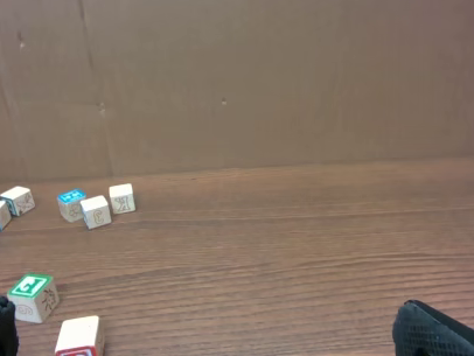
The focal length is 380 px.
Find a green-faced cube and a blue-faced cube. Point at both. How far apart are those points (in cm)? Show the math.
Green-faced cube: pixel (34, 297), depth ~ 33.6 cm
Blue-faced cube: pixel (68, 199), depth ~ 50.3 cm
Offset in the image plane ~ 8.6 cm
Depth offset = 50.3 - 33.6 = 16.7 cm
Distance = sqrt(offset in the image plane**2 + depth offset**2) = sqrt(8.6**2 + 16.7**2) = 18.8 cm
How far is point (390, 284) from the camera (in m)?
0.365
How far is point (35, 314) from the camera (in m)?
0.343
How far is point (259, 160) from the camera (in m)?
0.628
